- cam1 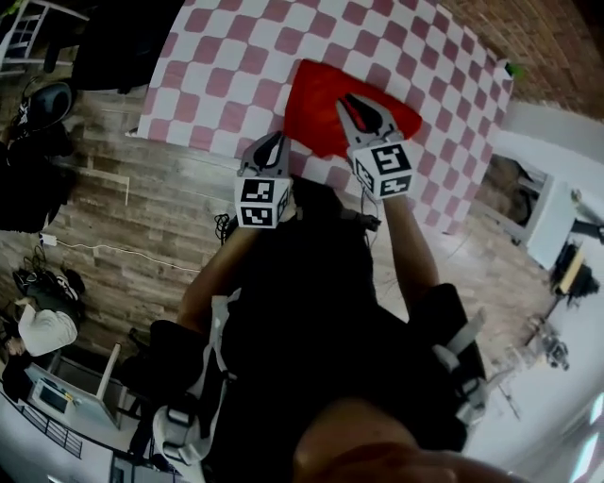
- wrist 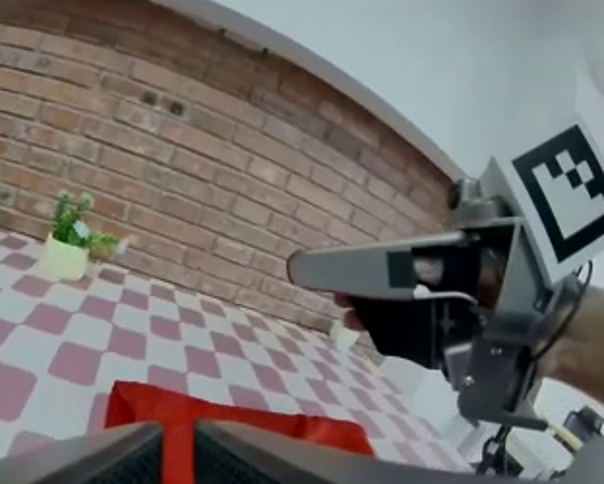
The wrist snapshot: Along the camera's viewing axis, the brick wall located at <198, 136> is 70.1 cm out.
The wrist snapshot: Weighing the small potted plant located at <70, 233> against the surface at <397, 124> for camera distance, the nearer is the small potted plant located at <70, 233>.
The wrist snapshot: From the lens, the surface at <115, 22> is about 54.3 cm away.
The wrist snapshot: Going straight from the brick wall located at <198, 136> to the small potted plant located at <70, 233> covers 40.3 cm.
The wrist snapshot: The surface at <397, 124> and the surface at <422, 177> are 26.6 cm apart.
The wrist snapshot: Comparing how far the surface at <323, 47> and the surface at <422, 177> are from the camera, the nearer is the surface at <323, 47>.
